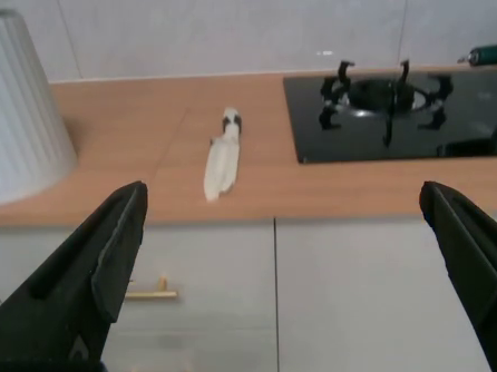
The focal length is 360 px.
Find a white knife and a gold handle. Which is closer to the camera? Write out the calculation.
White knife: at (222, 163), depth ≈ 43.4 cm
Gold handle: at (163, 294), depth ≈ 52.3 cm
Comparison: 43.4 < 52.3
Closer: white knife
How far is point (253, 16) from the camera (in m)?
0.829
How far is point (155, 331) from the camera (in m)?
0.597
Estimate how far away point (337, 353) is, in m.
0.659
